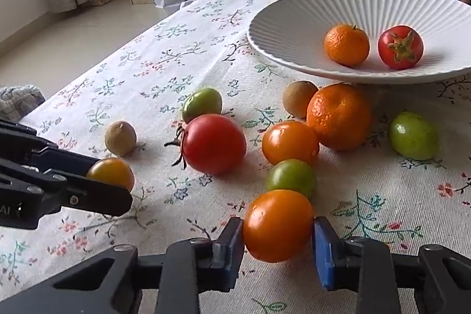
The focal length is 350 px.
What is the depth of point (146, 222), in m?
0.191
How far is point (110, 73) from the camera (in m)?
0.352
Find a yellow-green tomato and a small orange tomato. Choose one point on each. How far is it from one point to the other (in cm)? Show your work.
Yellow-green tomato: pixel (292, 174), depth ~ 17.5 cm
Small orange tomato: pixel (286, 141), depth ~ 19.3 cm
Gap across the image ~ 1.7 cm
Depth gap = 19.3 - 17.5 = 1.8 cm
Straight-line distance = sqrt(gap across the image**2 + depth gap**2) = sqrt(1.7**2 + 1.8**2) = 2.5 cm
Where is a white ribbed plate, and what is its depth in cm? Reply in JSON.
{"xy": [289, 30], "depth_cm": 28.9}
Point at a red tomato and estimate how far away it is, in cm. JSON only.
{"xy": [399, 44], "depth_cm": 23.4}
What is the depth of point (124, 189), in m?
0.179
